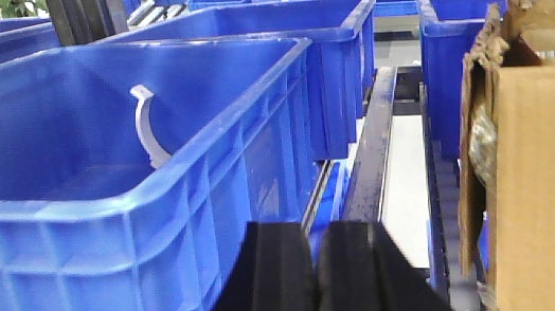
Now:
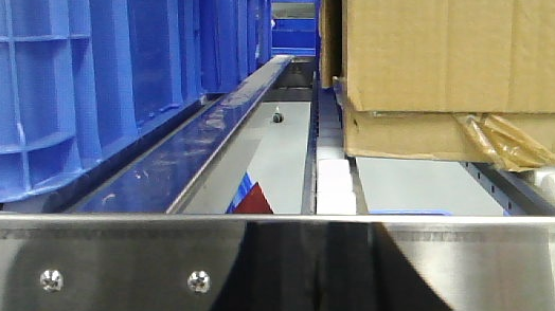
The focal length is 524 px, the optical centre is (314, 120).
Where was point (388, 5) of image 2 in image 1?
[548, 217]
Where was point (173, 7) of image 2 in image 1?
[285, 122]
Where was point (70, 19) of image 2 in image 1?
[199, 273]
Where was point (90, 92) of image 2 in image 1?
out of view
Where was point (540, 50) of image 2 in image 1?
out of view
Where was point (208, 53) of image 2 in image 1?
[316, 123]
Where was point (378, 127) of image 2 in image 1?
out of view
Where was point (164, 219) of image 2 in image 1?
out of view
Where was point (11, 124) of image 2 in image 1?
out of view
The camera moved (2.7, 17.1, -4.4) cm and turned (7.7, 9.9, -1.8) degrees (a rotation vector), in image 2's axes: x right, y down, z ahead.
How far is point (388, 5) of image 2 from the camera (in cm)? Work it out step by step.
Same point in image 1: (548, 217)
Lens distortion: small
With the camera's turn undone = (548, 217) rotated by (-7.7, -9.9, 1.8) degrees = (448, 290)
Disparity in y = 290 - 5 = 285 px
Pixels from centre = 290 - 120 = 170 px
Depth = (focal length * move down - pixels from centre * move ahead) / disparity = (524 * 17.1 - 170 * (-4.4)) / 285 = (8960.4 - (-748)) / 285 = 9708.4 / 285 = 34.1 cm
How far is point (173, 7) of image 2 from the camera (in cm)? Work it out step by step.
Same point in image 1: (285, 122)
Lens distortion: small
With the camera's turn undone = (285, 122) rotated by (-7.7, -9.9, 1.8) degrees = (190, 192)
Disparity in y = 192 - 7 = 185 px
Pixels from centre = 192 - 120 = 72 px
Depth = (focal length * move down - pixels from centre * move ahead) / disparity = (524 * 17.1 - 72 * (-4.4)) / 185 = (8960.4 - (-316.8)) / 185 = 9277.2 / 185 = 50.1 cm
